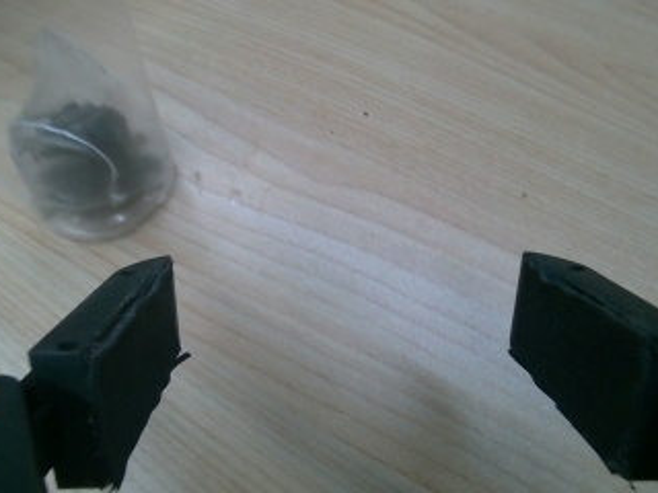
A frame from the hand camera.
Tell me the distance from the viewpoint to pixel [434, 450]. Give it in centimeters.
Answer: Around 11.9 centimeters.
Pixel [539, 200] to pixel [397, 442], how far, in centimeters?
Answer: Around 9.6 centimeters.
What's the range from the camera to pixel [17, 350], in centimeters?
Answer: Around 12.6 centimeters.
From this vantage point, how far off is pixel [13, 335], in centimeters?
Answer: Around 12.8 centimeters.
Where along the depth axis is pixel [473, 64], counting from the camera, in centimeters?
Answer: Around 18.9 centimeters.
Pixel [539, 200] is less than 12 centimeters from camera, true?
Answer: No.
